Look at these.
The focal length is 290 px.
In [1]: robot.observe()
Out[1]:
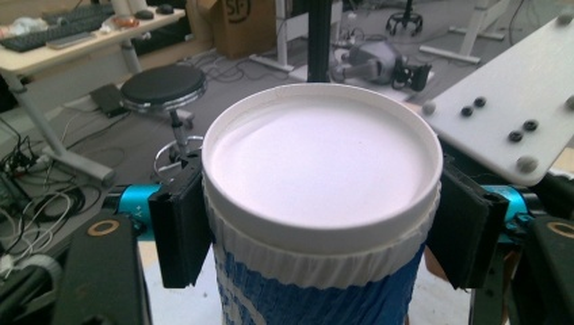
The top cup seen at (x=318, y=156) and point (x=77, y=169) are 175 cm apart.
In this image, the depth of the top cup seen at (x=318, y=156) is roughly 8 cm.
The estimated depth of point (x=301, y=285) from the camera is 7 cm.
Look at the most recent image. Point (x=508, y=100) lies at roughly 12 cm from the camera.
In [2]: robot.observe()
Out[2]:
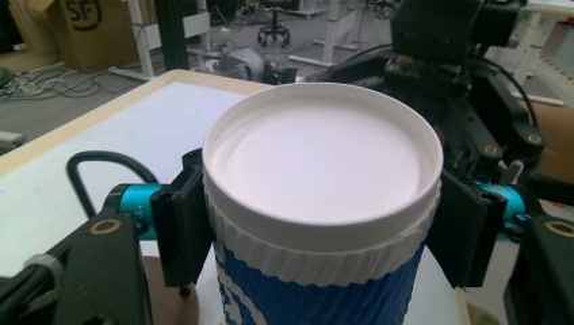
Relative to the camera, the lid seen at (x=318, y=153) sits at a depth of 8 cm.
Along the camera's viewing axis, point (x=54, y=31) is 213 cm out.
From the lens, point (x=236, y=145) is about 8 cm away.
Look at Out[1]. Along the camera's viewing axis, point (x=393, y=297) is 7 cm out.
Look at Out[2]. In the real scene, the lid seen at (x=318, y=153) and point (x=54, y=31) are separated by 284 cm, point to point.
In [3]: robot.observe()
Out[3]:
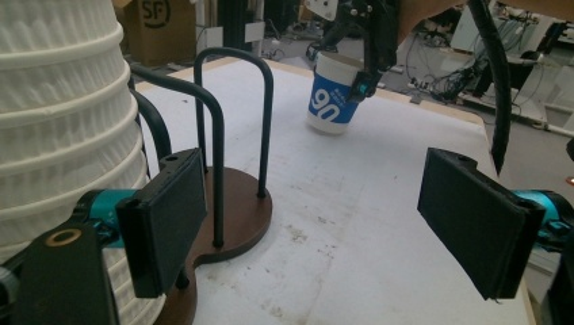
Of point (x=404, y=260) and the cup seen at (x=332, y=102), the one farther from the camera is the cup seen at (x=332, y=102).
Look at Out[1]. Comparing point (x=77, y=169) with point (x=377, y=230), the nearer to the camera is point (x=377, y=230).
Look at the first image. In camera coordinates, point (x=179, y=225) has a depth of 7 cm.
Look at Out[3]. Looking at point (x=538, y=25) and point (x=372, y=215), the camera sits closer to point (x=372, y=215).
